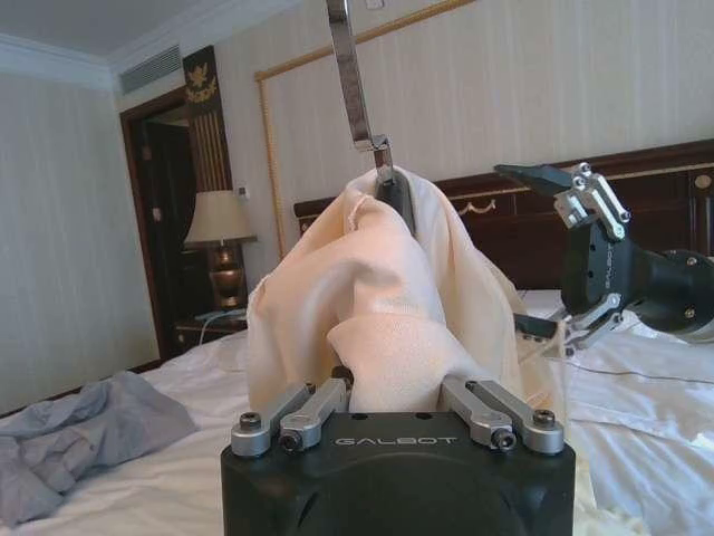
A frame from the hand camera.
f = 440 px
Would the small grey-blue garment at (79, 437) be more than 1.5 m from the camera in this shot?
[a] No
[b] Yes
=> a
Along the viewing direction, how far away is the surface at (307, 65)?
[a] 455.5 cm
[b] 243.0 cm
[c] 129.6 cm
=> b
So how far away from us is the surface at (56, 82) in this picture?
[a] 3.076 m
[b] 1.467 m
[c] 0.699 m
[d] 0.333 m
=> a
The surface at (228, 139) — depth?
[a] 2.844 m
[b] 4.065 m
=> a
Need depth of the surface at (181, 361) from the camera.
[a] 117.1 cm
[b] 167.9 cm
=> b
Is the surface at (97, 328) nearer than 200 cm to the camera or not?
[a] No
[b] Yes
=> a
